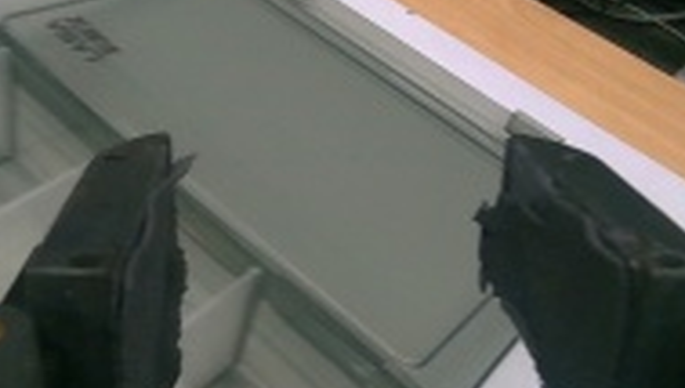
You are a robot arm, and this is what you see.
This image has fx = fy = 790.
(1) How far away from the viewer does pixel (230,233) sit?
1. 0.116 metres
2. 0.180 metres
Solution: 2
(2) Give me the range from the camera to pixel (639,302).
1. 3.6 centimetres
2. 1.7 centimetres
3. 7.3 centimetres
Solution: 3
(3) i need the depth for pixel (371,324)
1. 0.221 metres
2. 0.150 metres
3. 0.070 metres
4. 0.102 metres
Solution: 1
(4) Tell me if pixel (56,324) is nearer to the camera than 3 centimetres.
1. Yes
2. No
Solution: 2
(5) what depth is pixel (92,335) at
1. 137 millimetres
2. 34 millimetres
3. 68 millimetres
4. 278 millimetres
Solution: 3
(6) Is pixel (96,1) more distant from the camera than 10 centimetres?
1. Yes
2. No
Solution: 1
